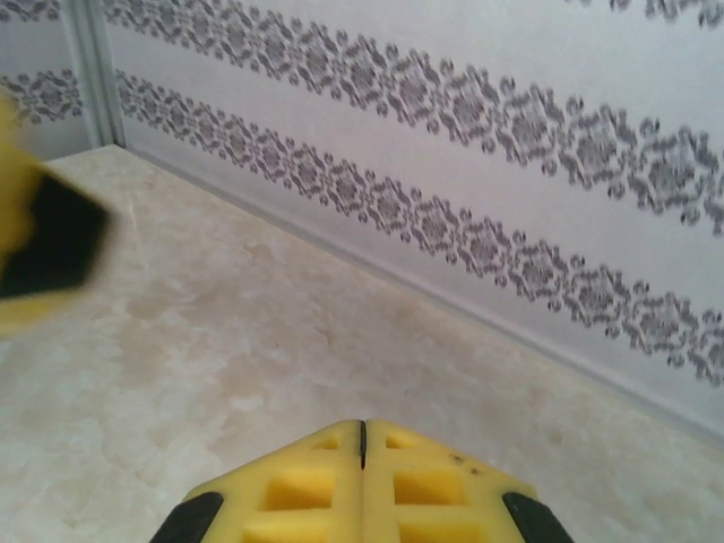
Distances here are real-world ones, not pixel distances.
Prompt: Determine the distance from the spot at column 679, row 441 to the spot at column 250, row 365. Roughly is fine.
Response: 15 in

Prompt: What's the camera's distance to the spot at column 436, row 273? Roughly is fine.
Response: 21 in

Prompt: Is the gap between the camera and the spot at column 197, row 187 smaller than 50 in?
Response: Yep

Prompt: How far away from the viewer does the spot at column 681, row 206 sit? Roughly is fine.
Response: 14 in

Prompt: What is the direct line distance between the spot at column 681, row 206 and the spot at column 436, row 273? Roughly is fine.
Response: 10 in

